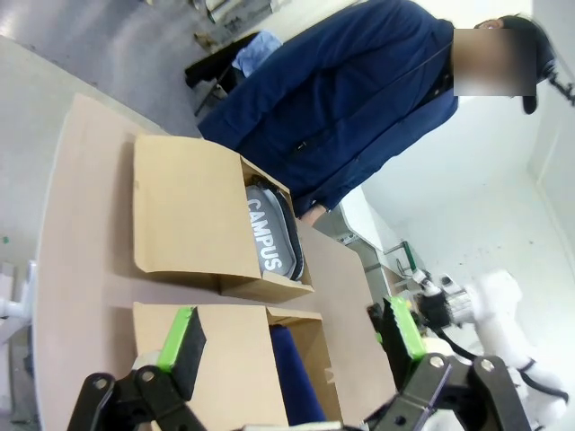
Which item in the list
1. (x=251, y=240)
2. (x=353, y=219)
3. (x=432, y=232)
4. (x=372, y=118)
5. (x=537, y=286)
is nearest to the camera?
(x=251, y=240)

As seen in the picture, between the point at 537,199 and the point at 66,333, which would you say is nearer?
the point at 66,333

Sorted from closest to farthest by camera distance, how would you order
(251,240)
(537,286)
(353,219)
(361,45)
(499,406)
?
(499,406) < (251,240) < (361,45) < (353,219) < (537,286)

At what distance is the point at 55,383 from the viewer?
0.234m

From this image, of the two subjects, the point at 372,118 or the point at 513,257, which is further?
the point at 513,257

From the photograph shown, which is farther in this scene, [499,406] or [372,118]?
[372,118]

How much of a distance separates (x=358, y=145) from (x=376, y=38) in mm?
272

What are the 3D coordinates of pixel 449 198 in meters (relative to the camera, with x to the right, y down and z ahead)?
(1.872, -0.248, 3.447)

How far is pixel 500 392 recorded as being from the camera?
7.2 centimetres

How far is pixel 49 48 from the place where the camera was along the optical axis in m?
1.151

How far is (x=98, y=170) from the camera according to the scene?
15.38 inches

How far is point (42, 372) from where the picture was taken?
8.96 inches

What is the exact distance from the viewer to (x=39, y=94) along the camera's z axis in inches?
40.66

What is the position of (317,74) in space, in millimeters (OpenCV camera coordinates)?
(68, -330, 683)

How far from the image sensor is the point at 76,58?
4.268 ft

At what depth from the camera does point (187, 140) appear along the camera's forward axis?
497 mm

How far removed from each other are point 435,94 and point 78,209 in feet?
2.528

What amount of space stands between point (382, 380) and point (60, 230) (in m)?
1.036

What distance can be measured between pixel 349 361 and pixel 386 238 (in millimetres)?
1606

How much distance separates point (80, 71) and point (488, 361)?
1.853 metres

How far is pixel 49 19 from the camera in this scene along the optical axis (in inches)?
46.15

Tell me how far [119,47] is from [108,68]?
0.259 meters

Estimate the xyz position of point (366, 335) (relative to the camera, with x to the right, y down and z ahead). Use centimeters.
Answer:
(26.0, 38.2, 101.5)
